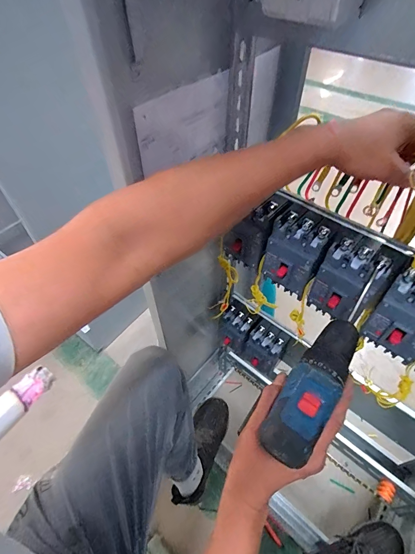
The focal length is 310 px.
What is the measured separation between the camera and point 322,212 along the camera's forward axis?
440mm

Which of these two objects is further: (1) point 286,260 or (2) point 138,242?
(1) point 286,260

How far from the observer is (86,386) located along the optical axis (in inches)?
48.73

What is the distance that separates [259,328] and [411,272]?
0.372 meters

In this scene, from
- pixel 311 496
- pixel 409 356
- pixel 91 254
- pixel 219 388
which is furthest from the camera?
pixel 219 388

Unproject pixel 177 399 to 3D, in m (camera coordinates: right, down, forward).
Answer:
(-0.053, 0.218, 0.544)

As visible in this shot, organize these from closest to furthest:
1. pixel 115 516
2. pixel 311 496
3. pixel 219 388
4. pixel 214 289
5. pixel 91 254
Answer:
1. pixel 91 254
2. pixel 115 516
3. pixel 214 289
4. pixel 311 496
5. pixel 219 388

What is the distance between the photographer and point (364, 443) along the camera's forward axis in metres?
1.036

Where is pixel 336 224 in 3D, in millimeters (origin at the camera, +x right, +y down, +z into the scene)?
(180, -73, 428)

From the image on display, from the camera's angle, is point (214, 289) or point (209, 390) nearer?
point (214, 289)

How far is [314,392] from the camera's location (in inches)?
11.09

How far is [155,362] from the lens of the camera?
53.1cm

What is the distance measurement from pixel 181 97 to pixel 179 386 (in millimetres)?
446

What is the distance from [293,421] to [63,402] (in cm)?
117.1

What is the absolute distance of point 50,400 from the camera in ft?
3.849

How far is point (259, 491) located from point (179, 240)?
0.265 meters

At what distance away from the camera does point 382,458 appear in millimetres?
1010

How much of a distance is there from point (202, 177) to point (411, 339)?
0.322 metres

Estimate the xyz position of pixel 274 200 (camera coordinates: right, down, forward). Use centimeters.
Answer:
(10.2, -11.6, 46.6)

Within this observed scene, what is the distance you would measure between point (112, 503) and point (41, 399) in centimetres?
82.9

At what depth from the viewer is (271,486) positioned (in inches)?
12.23

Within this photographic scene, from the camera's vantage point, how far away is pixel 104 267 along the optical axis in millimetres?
269

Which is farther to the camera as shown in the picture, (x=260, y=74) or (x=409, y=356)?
(x=260, y=74)
